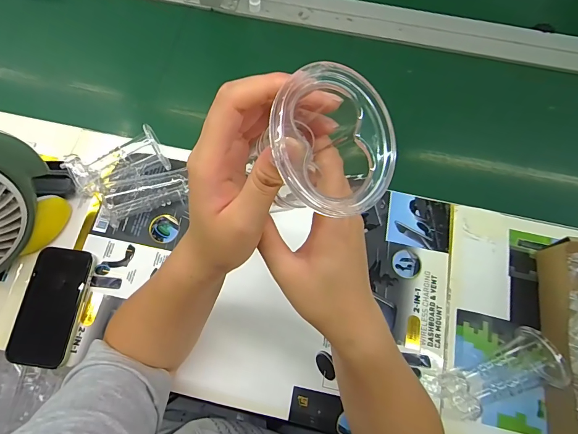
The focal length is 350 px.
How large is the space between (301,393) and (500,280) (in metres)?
0.319

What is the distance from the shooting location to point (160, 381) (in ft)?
1.097

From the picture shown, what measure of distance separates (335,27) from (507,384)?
62.7 cm

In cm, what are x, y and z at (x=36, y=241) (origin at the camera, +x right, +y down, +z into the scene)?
(-34.0, 3.4, 44.0)

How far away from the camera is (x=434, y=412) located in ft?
1.136

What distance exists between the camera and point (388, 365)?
29.0cm

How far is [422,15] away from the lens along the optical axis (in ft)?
2.327

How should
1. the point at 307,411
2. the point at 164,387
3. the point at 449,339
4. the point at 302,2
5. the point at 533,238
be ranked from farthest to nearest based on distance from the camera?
the point at 302,2
the point at 533,238
the point at 449,339
the point at 307,411
the point at 164,387

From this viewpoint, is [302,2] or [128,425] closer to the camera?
[128,425]

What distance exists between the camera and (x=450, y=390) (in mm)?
427

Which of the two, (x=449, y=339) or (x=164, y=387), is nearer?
(x=164, y=387)

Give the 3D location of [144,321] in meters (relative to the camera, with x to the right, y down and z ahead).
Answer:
(-0.131, 0.095, 0.300)

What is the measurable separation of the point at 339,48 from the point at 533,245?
1.515 feet

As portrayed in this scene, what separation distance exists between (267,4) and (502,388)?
0.713 metres

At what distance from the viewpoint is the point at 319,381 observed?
0.429m

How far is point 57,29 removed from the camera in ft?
2.258

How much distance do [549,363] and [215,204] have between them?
1.465 feet

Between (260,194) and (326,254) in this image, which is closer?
(260,194)

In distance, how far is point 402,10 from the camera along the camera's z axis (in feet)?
2.323

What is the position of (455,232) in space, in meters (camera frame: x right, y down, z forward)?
(0.238, 0.026, 0.528)

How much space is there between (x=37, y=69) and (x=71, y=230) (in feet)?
1.435

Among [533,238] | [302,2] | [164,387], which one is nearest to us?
[164,387]

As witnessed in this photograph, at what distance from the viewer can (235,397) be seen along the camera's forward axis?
42.7 cm
